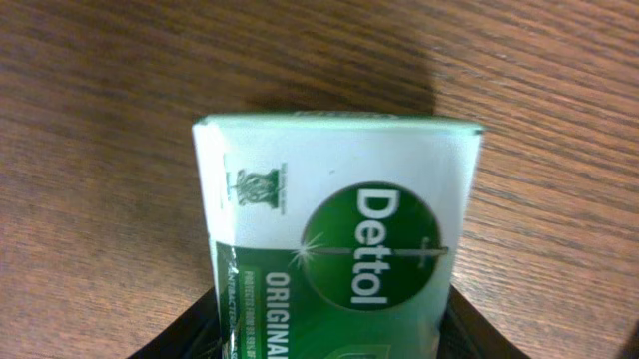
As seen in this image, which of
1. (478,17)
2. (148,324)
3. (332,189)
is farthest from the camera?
(148,324)

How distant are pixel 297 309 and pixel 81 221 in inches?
2.84

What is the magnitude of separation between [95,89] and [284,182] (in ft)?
0.199

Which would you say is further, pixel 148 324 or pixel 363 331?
pixel 148 324

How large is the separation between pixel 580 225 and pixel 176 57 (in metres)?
0.128

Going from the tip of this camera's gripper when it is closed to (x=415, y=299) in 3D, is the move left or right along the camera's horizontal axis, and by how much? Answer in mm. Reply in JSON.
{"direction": "right", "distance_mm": 21}

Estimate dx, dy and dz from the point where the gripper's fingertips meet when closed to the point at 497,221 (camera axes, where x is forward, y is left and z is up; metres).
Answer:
(0.003, -0.055, 0.022)

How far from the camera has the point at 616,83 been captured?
0.089 meters

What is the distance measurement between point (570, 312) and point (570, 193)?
4.4 cm

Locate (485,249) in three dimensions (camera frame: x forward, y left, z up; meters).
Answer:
(0.100, -0.053, -0.022)

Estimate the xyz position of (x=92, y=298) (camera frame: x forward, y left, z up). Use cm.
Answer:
(10.1, 7.1, -3.8)

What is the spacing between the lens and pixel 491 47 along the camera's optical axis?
8.5 cm

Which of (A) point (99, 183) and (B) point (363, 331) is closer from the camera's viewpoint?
(B) point (363, 331)

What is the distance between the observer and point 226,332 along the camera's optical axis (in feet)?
0.227

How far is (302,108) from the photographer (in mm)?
86

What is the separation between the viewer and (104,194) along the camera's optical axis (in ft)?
0.301

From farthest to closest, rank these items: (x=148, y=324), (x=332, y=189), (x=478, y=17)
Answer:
(x=148, y=324) → (x=478, y=17) → (x=332, y=189)

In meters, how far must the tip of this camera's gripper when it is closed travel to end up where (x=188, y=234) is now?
0.042

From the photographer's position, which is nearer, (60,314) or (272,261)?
(272,261)

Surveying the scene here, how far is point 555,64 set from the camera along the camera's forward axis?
0.284 feet

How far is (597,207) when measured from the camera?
99 millimetres

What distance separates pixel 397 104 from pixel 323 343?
0.062 meters

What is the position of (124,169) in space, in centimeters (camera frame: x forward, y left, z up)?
(8.9, 5.3, 0.3)

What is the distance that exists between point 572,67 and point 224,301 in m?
0.107

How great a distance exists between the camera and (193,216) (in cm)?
9.4

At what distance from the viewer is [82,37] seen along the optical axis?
0.260ft
